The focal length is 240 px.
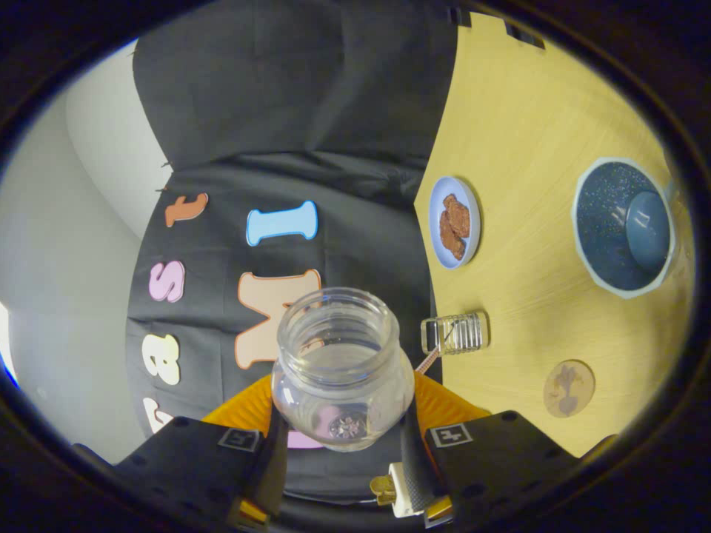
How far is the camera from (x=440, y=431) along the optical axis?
64mm

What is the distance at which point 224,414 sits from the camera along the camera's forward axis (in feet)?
0.250

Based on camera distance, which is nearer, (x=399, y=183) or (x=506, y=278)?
(x=506, y=278)

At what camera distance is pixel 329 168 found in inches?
41.12

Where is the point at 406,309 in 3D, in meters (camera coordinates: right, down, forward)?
(0.156, 0.148, 0.722)

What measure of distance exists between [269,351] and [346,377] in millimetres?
691

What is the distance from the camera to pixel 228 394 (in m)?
0.605

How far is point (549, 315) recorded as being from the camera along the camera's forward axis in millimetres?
205

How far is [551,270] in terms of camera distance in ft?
0.685

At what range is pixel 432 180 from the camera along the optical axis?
612mm

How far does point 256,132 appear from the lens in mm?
953

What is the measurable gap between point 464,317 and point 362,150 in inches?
40.98

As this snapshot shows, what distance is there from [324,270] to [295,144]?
0.790 metres

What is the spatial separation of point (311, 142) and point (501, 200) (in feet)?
3.379

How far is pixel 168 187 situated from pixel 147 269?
0.661 m

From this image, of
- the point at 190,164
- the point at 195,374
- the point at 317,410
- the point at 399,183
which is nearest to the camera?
the point at 317,410

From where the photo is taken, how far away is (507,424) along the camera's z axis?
2.27 inches

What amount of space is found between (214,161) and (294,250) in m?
0.946

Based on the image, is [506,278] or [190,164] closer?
[506,278]

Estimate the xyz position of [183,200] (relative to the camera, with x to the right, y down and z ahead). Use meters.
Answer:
(-0.918, -0.418, 1.023)

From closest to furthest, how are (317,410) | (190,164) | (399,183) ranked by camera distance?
(317,410) → (399,183) → (190,164)

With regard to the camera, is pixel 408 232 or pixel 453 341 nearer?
pixel 453 341

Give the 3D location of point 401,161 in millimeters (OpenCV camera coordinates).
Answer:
(212, -554, 1012)
